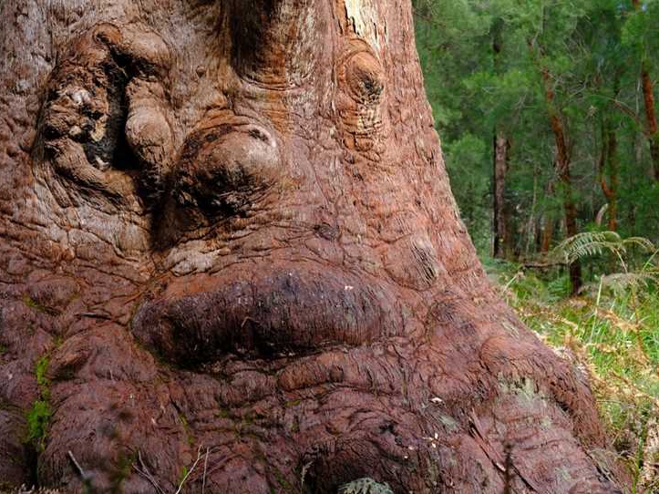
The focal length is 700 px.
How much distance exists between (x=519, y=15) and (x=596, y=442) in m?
10.9

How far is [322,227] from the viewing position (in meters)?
2.42

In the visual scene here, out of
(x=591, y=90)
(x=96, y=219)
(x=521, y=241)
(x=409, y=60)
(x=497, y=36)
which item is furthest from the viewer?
(x=521, y=241)

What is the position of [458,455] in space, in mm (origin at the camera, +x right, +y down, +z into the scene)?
(373, 605, 2030)

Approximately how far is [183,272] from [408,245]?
31.6 inches

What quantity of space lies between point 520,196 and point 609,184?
9847mm

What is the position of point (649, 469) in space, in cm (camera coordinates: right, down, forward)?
(108, 75, 236)

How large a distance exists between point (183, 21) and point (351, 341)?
133 cm

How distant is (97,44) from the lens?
8.02 feet

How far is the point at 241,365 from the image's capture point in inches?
87.2

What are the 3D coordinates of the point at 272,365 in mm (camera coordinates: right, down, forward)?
(-178, 372, 2201)

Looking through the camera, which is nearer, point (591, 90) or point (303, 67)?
point (303, 67)

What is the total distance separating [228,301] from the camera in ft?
7.19

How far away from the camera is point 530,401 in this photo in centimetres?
227

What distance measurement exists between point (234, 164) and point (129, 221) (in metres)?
0.49

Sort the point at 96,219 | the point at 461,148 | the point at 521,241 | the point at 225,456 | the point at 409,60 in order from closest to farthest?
1. the point at 225,456
2. the point at 96,219
3. the point at 409,60
4. the point at 461,148
5. the point at 521,241

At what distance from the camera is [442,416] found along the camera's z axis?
2133 millimetres

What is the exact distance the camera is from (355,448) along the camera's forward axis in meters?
1.98

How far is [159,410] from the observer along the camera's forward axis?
2160mm

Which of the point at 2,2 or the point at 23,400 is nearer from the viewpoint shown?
the point at 23,400

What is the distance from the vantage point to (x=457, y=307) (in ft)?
8.20

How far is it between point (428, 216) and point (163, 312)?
112cm
